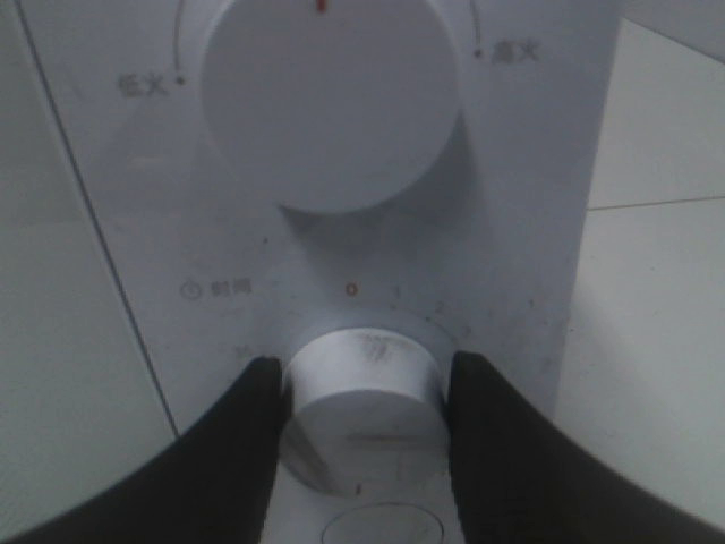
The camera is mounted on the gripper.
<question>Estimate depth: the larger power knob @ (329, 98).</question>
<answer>about 7.8 centimeters</answer>
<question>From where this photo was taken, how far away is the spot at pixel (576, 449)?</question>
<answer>about 8.2 centimeters</answer>
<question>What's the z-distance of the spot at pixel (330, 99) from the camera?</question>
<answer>about 7.8 centimeters</answer>
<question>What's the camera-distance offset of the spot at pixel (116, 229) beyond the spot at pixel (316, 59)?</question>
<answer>about 3.2 centimeters</answer>
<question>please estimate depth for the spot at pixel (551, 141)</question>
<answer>about 10.1 centimeters</answer>
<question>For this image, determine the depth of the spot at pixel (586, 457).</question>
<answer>about 8.0 centimeters</answer>
